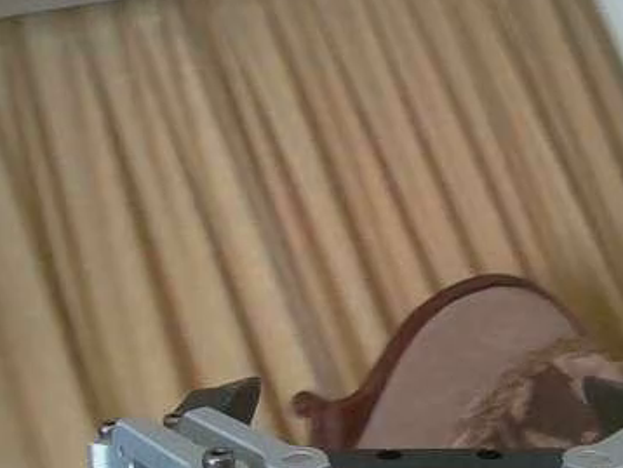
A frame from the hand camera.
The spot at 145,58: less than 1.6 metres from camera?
No

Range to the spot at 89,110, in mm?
2256 millimetres

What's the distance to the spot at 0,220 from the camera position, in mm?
2104 millimetres

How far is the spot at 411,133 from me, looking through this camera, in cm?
254.8 centimetres

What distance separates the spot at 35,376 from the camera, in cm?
202.9 centimetres

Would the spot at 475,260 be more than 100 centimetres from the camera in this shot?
Yes

